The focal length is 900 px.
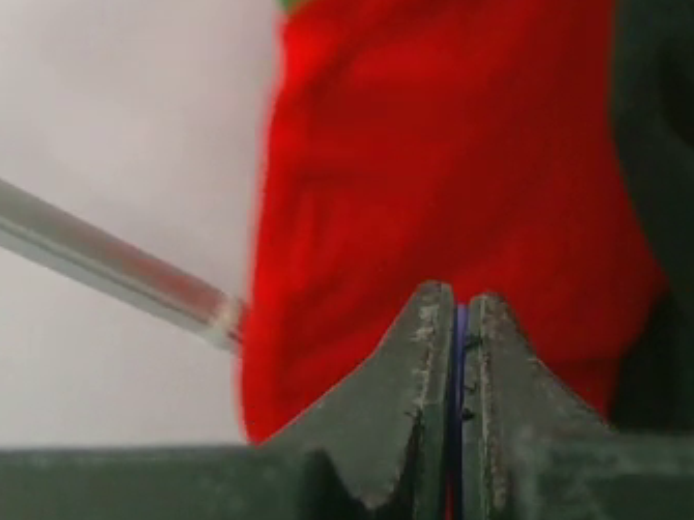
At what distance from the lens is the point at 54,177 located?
0.505 meters

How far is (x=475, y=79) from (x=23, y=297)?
299 mm

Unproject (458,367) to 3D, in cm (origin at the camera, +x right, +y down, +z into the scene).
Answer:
(1.4, 1.3, 10.8)

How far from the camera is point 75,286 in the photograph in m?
0.535

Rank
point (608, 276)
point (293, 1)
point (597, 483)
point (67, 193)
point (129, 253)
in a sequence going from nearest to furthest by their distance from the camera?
point (597, 483), point (293, 1), point (129, 253), point (608, 276), point (67, 193)

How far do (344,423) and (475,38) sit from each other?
0.282 meters

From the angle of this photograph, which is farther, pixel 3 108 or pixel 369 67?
pixel 3 108

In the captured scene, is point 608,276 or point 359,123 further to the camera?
point 608,276

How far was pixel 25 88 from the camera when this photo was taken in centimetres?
48.1

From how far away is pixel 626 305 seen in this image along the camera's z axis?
48.6 centimetres

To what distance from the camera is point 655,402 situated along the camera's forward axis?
0.504 metres

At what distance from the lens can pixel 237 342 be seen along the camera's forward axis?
0.363m

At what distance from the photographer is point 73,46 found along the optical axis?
48.3 cm

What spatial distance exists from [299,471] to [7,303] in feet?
1.692

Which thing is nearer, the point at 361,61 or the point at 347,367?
the point at 361,61

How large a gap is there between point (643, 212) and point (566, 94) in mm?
149

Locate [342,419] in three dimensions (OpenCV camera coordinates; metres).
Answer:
(0.000, 0.016, 0.092)

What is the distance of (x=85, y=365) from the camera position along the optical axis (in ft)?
1.823

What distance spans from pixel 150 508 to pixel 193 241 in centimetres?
53.1

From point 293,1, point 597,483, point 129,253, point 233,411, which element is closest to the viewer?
point 597,483

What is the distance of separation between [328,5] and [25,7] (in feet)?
0.733

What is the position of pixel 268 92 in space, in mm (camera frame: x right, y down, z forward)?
(-46, -102, 546)

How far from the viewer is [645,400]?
0.511 meters
